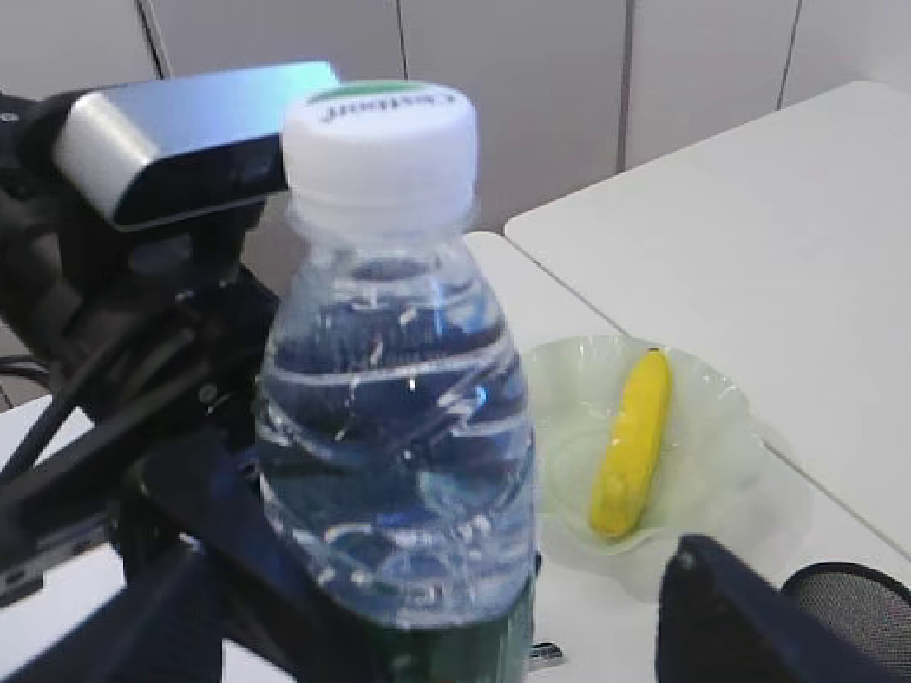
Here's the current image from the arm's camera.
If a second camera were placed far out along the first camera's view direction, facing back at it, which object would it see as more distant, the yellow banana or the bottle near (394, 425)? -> the bottle
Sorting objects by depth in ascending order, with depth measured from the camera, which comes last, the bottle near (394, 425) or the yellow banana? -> the yellow banana
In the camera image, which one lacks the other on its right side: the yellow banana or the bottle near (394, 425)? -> the yellow banana
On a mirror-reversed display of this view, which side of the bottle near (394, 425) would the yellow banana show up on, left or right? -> left
